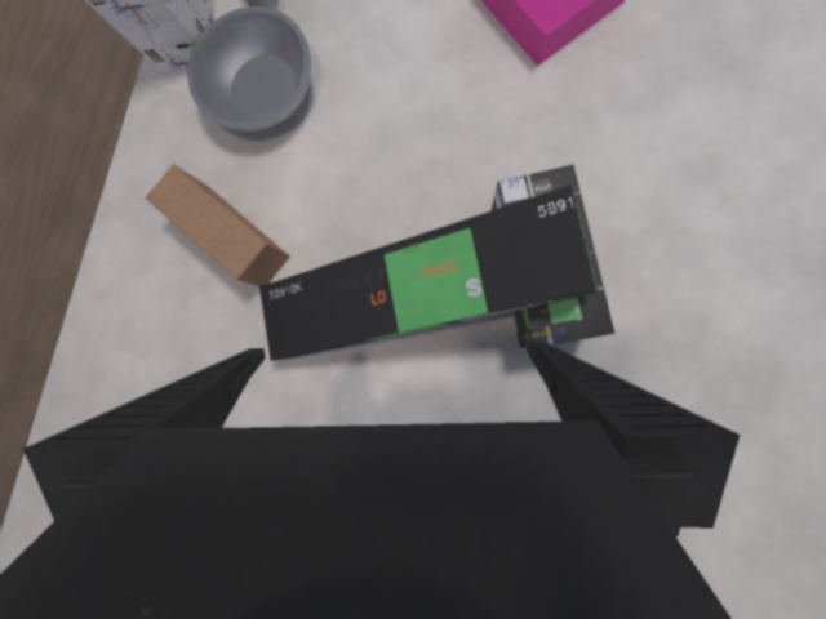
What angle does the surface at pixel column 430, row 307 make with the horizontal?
19 degrees.
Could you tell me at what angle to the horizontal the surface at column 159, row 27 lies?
90 degrees.
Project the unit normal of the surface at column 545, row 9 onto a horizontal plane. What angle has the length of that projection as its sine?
0 degrees.
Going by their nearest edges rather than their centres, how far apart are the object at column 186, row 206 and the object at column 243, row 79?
4.4 centimetres.
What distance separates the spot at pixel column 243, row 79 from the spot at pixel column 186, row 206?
12.6 centimetres.
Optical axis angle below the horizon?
82 degrees.
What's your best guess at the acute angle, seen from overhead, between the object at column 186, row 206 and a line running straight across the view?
40 degrees.
